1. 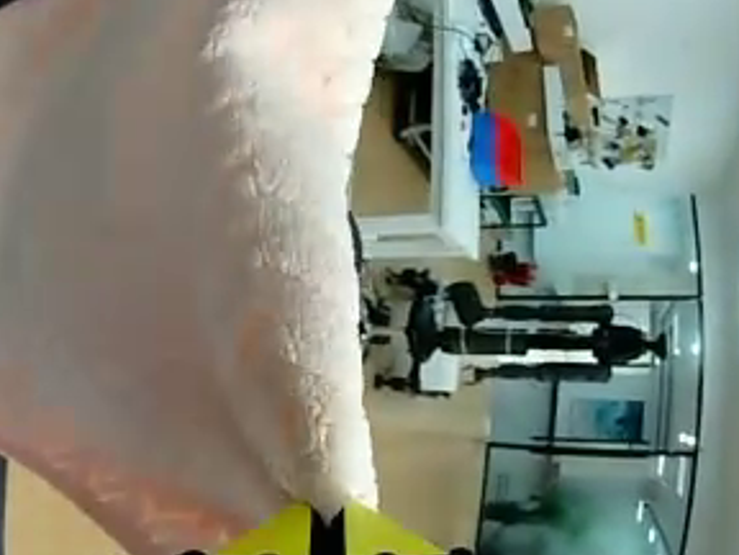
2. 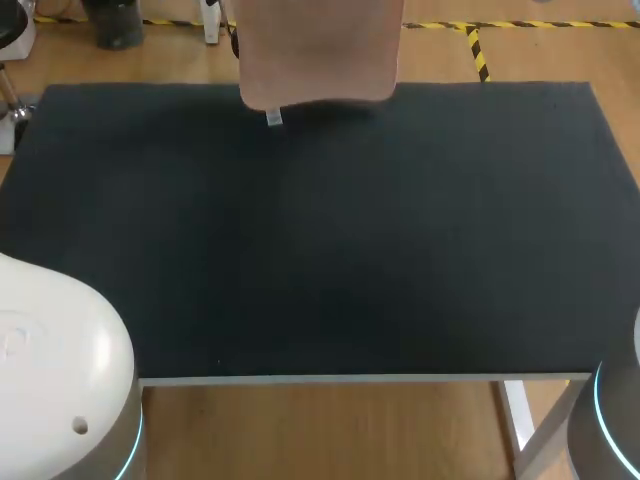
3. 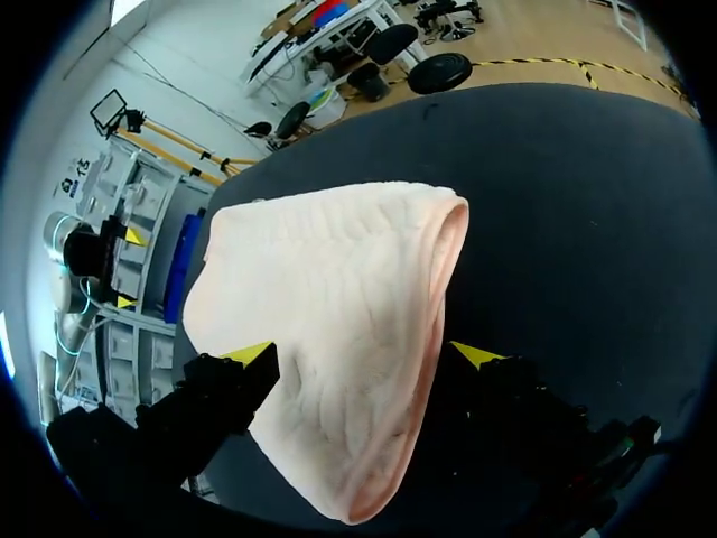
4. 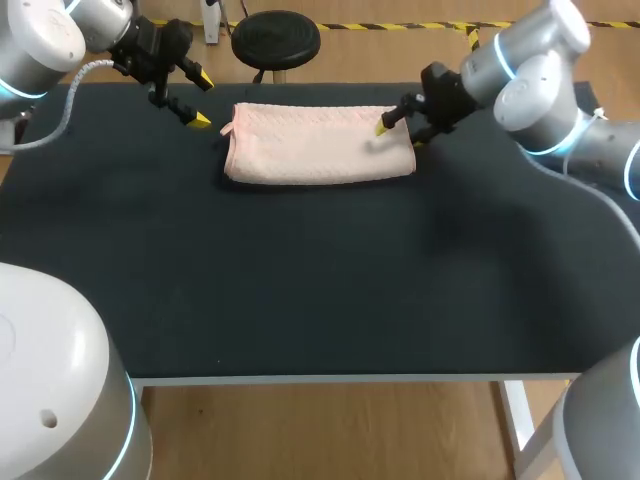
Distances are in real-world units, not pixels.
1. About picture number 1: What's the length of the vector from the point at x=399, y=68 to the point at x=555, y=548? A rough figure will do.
4.0 meters.
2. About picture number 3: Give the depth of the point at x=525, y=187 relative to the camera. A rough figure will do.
0.1 meters.
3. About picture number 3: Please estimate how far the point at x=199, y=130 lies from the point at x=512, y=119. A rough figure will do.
2.4 meters.
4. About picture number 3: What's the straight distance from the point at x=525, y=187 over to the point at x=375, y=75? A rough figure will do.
1.8 meters.
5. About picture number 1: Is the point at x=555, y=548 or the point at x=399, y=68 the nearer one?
The point at x=399, y=68.
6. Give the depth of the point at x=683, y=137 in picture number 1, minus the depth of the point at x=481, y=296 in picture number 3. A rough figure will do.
3.5 meters.
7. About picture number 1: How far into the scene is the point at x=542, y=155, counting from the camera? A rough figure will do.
2.7 meters.
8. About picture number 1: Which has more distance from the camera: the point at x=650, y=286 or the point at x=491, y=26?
The point at x=650, y=286.
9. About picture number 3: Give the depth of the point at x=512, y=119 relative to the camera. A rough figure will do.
0.1 meters.
